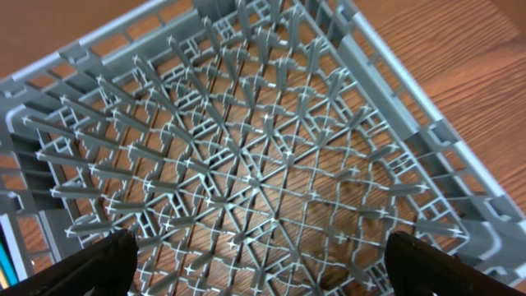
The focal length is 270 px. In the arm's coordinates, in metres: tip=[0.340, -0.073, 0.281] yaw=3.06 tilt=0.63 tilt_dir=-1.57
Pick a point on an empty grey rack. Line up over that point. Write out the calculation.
Empty grey rack: at (271, 156)
Where the gripper would land: (272, 213)
Error right in the image ≈ -0.001 m
Error up in the image ≈ 0.079 m
Image right, in the arm's axes = (cos(yaw), sin(yaw)) = (cos(3.06), sin(3.06)) = (-0.997, 0.082)
Image up, in the arm's axes = (-sin(yaw), cos(yaw)) = (-0.082, -0.997)
Move = error right * image right + error up * image up = -0.001 * (-0.997, 0.082) + 0.079 * (-0.082, -0.997) = (-0.005, -0.079) m
Target = tip + move = (0.340, -0.073) + (-0.005, -0.079) = (0.335, -0.152) m
Distance to move = sqrt((-0.005)^2 + (-0.079)^2) = 0.079 m
Already lined up (within 0.02 m)? 0.079 >= 0.02, so no
